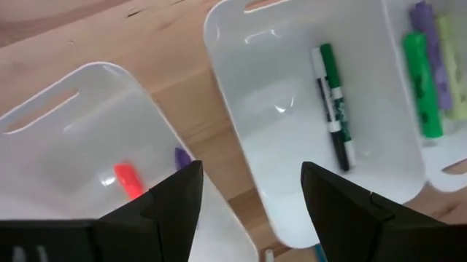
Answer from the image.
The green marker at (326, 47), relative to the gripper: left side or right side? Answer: Right, no doubt.
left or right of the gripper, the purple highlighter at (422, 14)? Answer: That's right.
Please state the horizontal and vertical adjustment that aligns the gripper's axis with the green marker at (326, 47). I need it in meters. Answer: Move 0.083m to the right and 0.055m up.
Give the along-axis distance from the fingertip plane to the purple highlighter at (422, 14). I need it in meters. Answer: I'd say 0.181m.
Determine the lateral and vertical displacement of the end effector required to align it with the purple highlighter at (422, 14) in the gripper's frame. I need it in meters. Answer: You'd move 0.188m to the right and 0.089m up.
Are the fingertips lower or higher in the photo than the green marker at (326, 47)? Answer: The fingertips are lower in the photo.
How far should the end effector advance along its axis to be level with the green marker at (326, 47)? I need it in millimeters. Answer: Close to 161mm.
